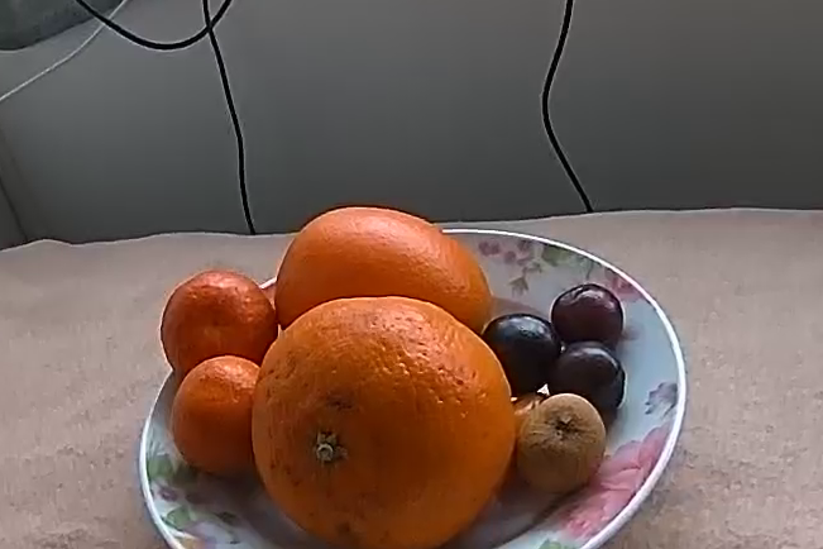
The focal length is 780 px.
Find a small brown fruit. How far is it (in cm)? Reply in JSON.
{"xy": [564, 437], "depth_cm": 21.1}
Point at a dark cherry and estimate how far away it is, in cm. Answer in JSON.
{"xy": [522, 340], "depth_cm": 24.8}
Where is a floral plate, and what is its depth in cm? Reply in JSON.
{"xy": [226, 529], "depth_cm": 22.6}
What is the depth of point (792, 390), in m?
0.26
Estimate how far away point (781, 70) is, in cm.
42.5
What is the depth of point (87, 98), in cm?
53.9
